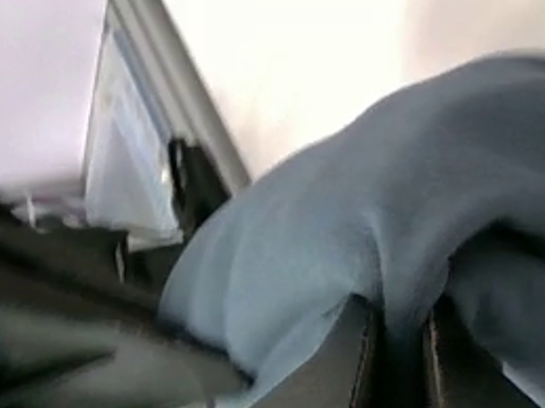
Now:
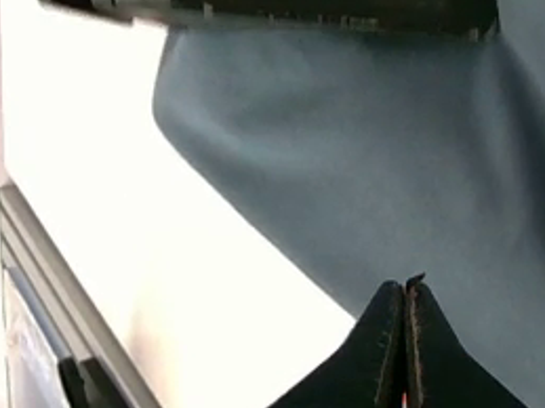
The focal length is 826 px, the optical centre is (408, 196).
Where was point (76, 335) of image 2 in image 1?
[179, 112]
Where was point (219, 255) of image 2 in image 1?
[364, 91]
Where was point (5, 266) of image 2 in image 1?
[109, 27]
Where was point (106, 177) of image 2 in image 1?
out of view
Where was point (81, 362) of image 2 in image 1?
[183, 141]
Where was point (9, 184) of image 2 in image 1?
out of view
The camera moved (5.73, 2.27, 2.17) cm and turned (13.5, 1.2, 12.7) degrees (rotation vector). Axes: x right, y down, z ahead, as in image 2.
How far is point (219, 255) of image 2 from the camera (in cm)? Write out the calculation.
Same point in image 1: (364, 91)
Lens distortion: small
Without the rotation = (364, 91) rotated by (-13.5, -1.2, -12.7) degrees = (346, 299)
Shift in x = 346 - 219 = 127 px
Pixels from centre = 346 - 408 = -62 px
Depth = (focal length × move right - pixels from centre × move ahead) / shift = (826 × 5.73 - (-62) × 2.17) / 127 = (4732.98 - (-134.54)) / 127 = 4867.52 / 127 = 38.3 cm
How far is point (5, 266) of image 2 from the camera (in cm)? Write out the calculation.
Same point in image 1: (109, 27)
Lens distortion: small
Without the rotation = (109, 27) rotated by (-13.5, -1.2, -12.7) degrees = (84, 293)
Shift in x = 84 - 5 = 79 px
Pixels from centre = 84 - 408 = -324 px
Depth = (focal length × move right - pixels from centre × move ahead) / shift = (826 × 5.73 - (-324) × 2.17) / 79 = (4732.98 - (-703.08)) / 79 = 5436.06 / 79 = 68.8 cm
